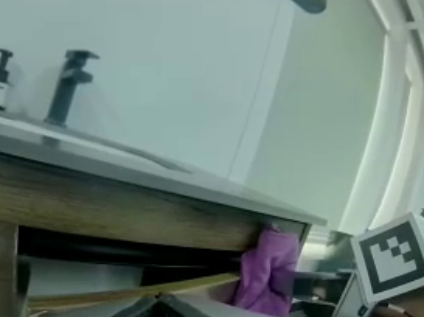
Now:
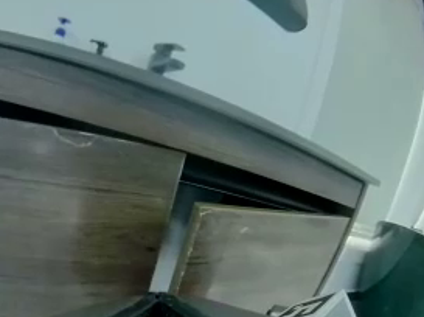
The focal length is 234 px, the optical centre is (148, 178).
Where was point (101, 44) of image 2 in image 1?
[5, 53]
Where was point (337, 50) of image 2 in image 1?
[288, 56]
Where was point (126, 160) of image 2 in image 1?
out of view
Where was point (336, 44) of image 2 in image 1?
[286, 49]
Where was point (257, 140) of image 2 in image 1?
[129, 198]
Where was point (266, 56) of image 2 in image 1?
[204, 63]
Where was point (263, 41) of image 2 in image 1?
[201, 46]
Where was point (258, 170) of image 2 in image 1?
[137, 237]
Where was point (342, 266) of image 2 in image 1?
hidden
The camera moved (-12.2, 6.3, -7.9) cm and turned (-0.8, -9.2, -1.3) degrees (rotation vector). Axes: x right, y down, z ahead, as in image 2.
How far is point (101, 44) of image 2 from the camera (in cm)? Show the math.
Same point in image 1: (5, 53)
Lens distortion: too large to triangulate
Depth ≈ 60.2 cm
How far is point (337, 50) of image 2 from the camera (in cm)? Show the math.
Same point in image 1: (288, 56)
Lens distortion: too large to triangulate
Depth ≈ 81.1 cm
